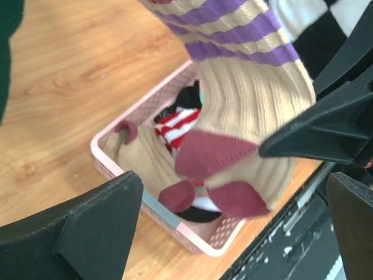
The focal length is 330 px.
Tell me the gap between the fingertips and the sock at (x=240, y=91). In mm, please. Measured at the fingertips, my distance to the sock at (x=240, y=91) is 68 mm.
